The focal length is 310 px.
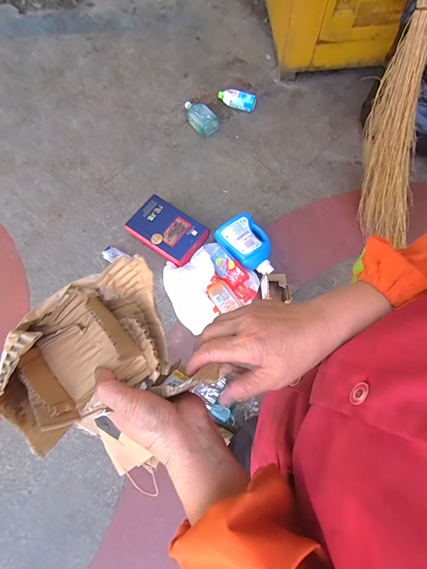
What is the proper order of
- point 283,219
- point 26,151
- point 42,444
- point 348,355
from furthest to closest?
point 26,151
point 283,219
point 42,444
point 348,355

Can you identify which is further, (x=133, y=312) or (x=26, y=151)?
(x=26, y=151)

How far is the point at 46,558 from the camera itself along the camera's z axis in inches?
41.95

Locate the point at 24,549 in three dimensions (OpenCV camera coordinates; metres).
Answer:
(-0.610, 0.856, 1.075)

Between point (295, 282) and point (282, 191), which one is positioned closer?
point (295, 282)

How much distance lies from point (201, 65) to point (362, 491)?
6.476 feet

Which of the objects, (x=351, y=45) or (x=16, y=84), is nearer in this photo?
(x=351, y=45)

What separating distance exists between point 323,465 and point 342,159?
1.542 metres

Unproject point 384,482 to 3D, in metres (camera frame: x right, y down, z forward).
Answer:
(0.099, 0.114, 0.183)

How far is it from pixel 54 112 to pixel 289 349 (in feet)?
6.050

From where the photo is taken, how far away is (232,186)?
4.683 feet

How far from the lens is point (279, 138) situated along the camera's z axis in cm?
147.7

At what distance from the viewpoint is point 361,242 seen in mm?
1387

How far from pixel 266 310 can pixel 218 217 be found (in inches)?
43.86

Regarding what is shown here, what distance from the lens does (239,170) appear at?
1.461 meters

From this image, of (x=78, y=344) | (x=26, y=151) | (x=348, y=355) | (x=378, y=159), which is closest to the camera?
(x=348, y=355)

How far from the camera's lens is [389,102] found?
3.447ft

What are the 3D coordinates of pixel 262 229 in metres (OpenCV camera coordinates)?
(0.209, -0.235, 1.311)

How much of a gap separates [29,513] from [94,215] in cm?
112.7

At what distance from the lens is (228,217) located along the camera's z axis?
138.4cm

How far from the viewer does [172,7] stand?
5.873 feet

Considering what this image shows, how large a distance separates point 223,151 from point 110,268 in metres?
1.359

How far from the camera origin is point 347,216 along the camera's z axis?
4.605 ft
